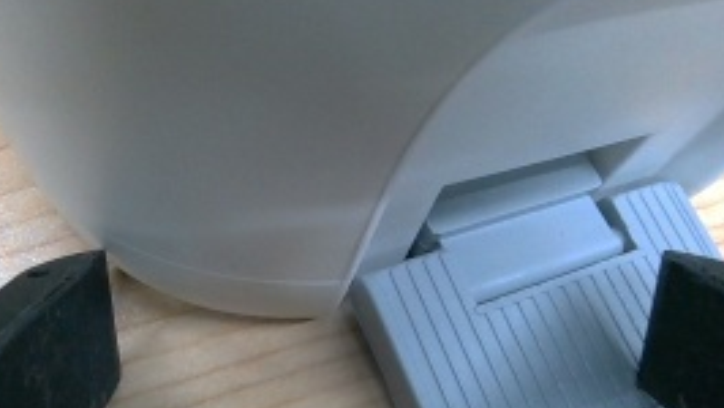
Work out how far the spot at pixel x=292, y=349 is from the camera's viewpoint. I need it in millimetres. 103 mm.
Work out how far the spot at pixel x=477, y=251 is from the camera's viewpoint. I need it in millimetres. 103 mm.
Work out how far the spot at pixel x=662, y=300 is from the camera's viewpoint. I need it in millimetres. 85 mm.
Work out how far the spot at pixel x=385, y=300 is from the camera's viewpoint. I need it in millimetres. 96 mm.
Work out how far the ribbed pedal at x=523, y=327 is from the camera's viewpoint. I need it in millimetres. 99 mm.
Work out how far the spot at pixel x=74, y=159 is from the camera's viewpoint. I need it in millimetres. 73 mm.
